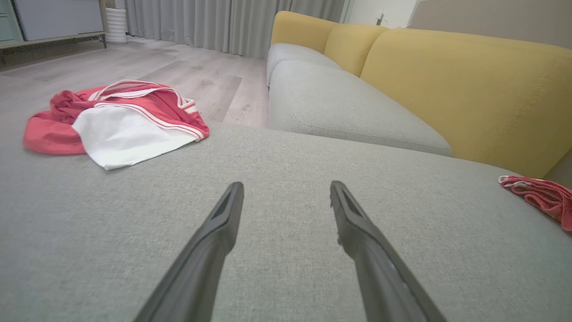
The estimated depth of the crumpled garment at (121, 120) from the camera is 28.7 centimetres.
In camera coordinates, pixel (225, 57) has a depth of 293.2 centimetres.
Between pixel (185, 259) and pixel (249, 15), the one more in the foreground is pixel (185, 259).
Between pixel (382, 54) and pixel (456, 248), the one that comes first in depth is pixel (456, 248).
